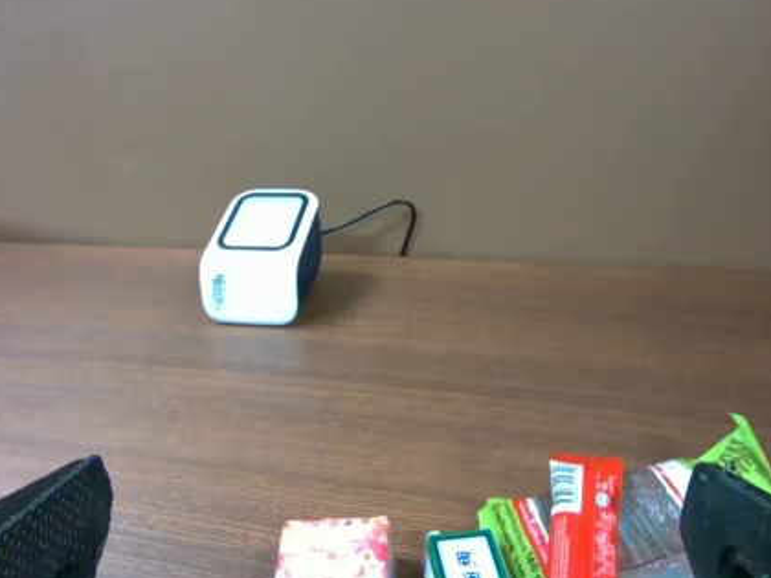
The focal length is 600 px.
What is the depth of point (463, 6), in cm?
53.3
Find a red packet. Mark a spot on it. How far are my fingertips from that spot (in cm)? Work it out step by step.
Where the fingertips would meet: pixel (395, 490), depth ≈ 9.5 cm
Red packet: pixel (582, 476), depth ≈ 27.4 cm
Ahead = object depth - fingertip depth = 27.4 - 9.5 = 17.9 cm
Right of the fingertips ≈ 8.6 cm
Down from the fingertips ≈ 6.0 cm
Straight-line distance = √(ahead² + right² + down²) = √(17.9² + 8.6² + 6.0²) = 20.7 cm
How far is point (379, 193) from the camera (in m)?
0.627
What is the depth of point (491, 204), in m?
0.608
